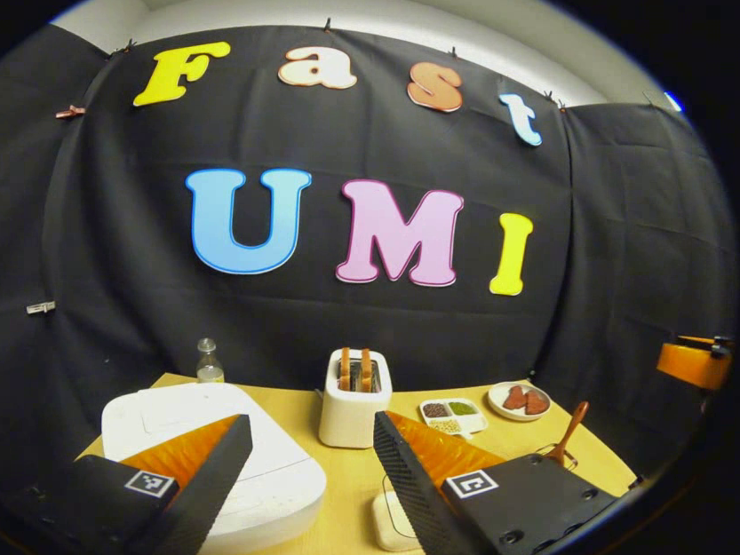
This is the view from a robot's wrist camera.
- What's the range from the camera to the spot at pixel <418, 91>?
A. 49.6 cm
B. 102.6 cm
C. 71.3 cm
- C. 71.3 cm
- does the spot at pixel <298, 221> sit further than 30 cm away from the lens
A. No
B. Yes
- B. Yes
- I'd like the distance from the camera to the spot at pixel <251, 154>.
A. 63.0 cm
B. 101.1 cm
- A. 63.0 cm
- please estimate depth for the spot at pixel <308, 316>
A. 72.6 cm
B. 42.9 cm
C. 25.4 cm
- A. 72.6 cm
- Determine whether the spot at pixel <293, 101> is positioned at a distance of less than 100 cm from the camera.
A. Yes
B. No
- A. Yes
